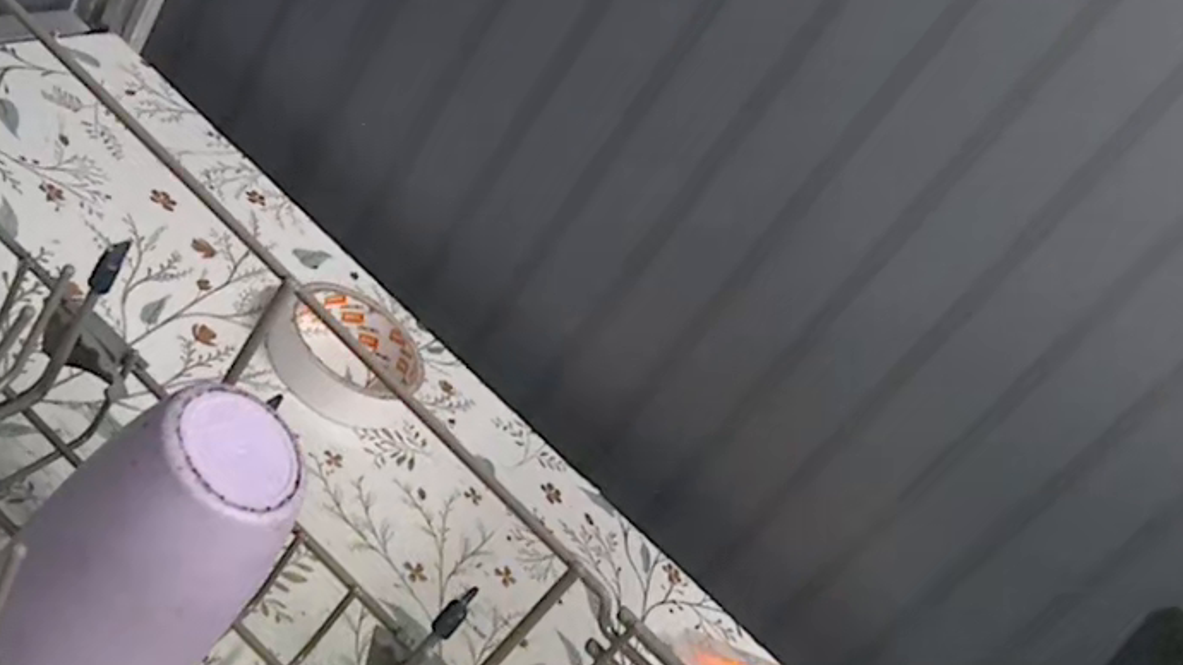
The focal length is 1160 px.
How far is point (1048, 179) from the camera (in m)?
0.660
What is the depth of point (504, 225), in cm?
79.1
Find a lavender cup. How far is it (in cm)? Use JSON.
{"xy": [153, 576], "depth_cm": 36.8}
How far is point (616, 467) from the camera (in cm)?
81.8
